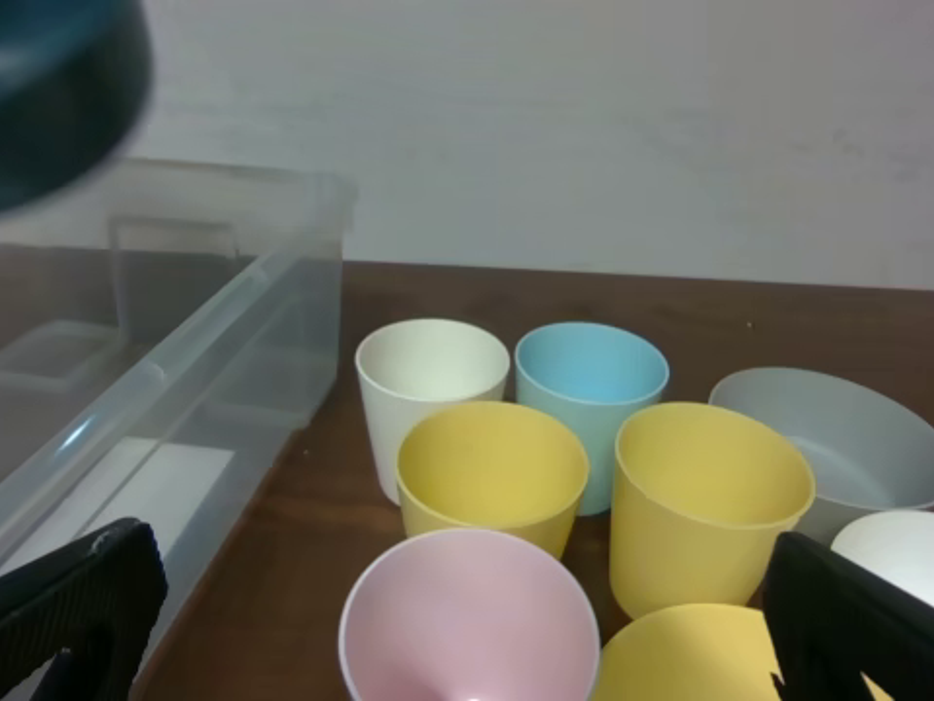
fingertips to the pink cup - right: 1 centimeter, down: 12 centimeters and forward: 10 centimeters
